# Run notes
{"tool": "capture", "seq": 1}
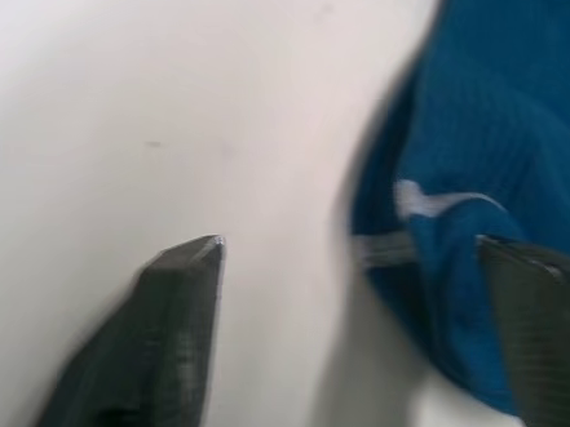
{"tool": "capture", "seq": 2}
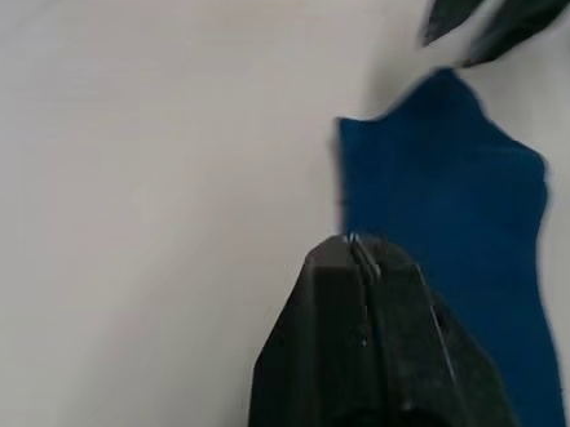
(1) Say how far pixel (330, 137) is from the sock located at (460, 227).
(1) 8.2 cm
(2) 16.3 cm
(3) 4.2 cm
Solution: 1
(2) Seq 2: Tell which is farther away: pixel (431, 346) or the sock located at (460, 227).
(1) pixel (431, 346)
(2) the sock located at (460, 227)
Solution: 2
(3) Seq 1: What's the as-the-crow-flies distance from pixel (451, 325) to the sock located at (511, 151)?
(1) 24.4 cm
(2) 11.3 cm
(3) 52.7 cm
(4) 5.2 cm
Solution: 4
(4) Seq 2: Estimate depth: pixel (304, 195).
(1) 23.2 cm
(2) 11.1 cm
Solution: 1
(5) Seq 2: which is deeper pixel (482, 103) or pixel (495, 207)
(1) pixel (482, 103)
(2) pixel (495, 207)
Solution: 1
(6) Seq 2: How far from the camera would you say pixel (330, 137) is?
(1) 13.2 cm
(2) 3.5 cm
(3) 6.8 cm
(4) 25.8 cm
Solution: 4
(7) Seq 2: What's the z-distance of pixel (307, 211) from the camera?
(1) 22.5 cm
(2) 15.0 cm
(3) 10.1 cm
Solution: 1
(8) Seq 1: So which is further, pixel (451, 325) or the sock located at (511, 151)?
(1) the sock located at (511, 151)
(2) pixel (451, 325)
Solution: 1
